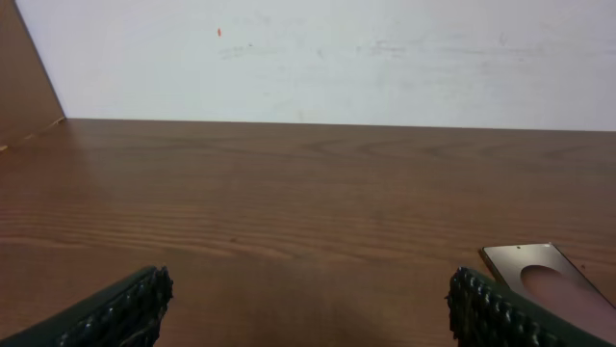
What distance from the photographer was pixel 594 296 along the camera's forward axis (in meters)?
0.284

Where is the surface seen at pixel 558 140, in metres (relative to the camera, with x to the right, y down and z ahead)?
(0.457, -0.062, 0.569)

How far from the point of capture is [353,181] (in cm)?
44.7

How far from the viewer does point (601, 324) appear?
0.260 metres

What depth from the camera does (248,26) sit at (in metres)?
0.536

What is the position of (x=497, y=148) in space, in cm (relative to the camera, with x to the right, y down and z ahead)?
(32.2, -4.3, 53.6)

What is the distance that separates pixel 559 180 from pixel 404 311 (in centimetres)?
35.2

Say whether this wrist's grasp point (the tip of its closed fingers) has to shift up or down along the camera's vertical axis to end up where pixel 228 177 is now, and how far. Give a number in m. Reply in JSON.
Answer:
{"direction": "up", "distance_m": 0.028}

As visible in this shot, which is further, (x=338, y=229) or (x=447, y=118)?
(x=447, y=118)

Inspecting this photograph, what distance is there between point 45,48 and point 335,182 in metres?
0.590

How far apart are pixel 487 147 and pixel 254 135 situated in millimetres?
413

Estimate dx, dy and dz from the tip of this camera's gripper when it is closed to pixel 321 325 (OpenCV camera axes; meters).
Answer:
(0.010, 0.092, 0.164)

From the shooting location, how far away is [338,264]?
1.034 feet

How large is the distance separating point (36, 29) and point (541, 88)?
0.916 m

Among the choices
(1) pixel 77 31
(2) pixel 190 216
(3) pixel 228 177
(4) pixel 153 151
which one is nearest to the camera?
(2) pixel 190 216

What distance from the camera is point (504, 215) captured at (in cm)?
38.3

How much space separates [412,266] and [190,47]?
51.3 centimetres

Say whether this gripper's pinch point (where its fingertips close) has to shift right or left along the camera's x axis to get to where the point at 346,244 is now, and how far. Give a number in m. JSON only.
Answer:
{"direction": "right", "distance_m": 0.040}

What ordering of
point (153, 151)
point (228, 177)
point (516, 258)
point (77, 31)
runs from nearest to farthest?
point (516, 258) → point (228, 177) → point (153, 151) → point (77, 31)

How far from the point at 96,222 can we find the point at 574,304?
0.501 metres

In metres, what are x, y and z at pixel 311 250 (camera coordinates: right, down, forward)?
(0.001, 0.081, 0.332)

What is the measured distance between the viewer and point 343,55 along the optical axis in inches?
21.71

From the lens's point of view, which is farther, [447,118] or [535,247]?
[447,118]

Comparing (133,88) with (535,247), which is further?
(133,88)

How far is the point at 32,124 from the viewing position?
0.568 m

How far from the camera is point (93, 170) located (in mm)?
468

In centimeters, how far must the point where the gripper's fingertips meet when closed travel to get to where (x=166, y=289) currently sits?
4.5
